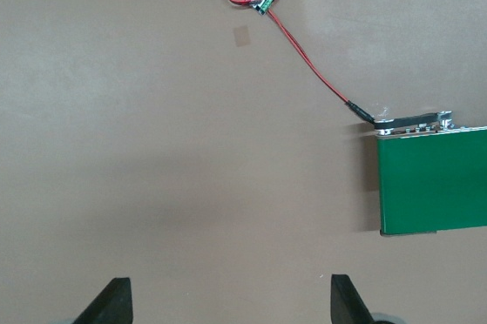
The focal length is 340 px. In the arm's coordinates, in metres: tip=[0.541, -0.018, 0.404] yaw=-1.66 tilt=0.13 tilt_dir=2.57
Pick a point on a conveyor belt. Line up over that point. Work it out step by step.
Conveyor belt: at (452, 178)
Where the gripper would land: (263, 142)
Offset right in the picture ≈ 0.280 m
Offset up in the picture ≈ -0.046 m
Picture right, in the arm's axes = (cos(yaw), sin(yaw)) = (cos(-1.66), sin(-1.66)) = (-0.089, -0.996)
Picture up, in the arm's axes = (-sin(yaw), cos(yaw)) = (0.996, -0.089)
Move = offset right * picture right + offset up * picture up = 0.280 * (-0.089, -0.996) + (-0.046) * (0.996, -0.089) = (-0.071, -0.275) m
Target = tip + move = (0.541, -0.018) + (-0.071, -0.275) = (0.470, -0.293) m
Distance to move = sqrt((-0.071)^2 + (-0.275)^2) = 0.284 m
Lined up to begin with (within 0.02 m)? 0.284 >= 0.02, so no
